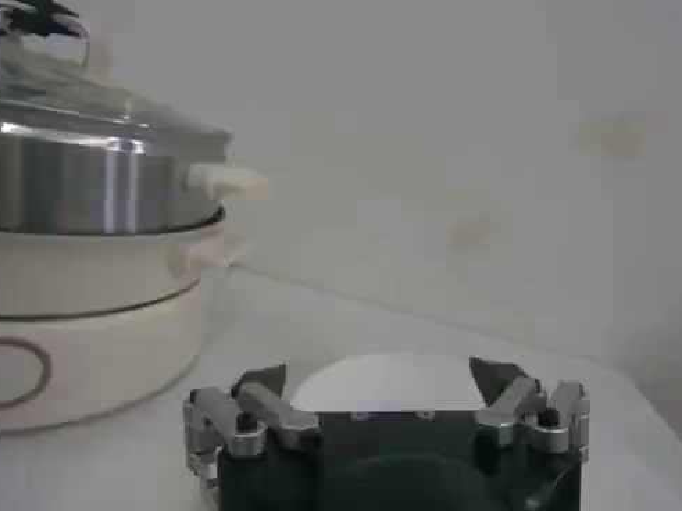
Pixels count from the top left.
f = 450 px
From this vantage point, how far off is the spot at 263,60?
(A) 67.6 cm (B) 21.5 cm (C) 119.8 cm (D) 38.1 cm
A

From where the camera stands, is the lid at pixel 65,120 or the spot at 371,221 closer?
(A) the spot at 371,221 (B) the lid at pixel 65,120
B

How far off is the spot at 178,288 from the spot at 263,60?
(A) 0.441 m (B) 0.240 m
A

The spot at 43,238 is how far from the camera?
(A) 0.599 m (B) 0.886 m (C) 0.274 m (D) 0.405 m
C

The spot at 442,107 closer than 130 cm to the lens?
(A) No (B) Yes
B

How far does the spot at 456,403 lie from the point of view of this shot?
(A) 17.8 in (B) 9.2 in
A

